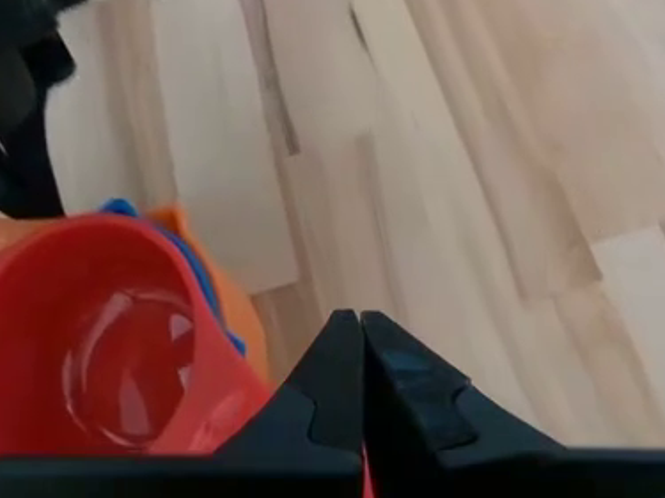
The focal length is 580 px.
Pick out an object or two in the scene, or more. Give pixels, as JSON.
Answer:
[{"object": "red cup", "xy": [82, 355]}]

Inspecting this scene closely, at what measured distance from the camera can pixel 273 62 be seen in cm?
24.8

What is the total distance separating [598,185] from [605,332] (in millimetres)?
51

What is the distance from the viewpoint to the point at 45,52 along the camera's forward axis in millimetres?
158

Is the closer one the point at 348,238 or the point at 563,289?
the point at 563,289

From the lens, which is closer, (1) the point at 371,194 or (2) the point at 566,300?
(2) the point at 566,300

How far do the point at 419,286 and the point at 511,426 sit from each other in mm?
137

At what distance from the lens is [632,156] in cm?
20.1

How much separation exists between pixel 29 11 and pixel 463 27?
0.176m

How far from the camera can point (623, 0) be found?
0.221 m

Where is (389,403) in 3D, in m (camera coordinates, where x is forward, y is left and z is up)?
(0.078, -0.007, -0.021)

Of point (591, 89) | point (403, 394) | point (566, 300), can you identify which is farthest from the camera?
point (591, 89)

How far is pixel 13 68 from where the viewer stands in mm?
111

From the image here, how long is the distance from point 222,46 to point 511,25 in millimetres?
124

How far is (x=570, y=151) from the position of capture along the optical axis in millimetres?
206

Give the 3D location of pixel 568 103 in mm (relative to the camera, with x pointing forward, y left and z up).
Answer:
(212, -86, 53)

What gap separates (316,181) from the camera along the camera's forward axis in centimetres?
22.4

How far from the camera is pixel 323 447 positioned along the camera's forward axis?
0.059 m
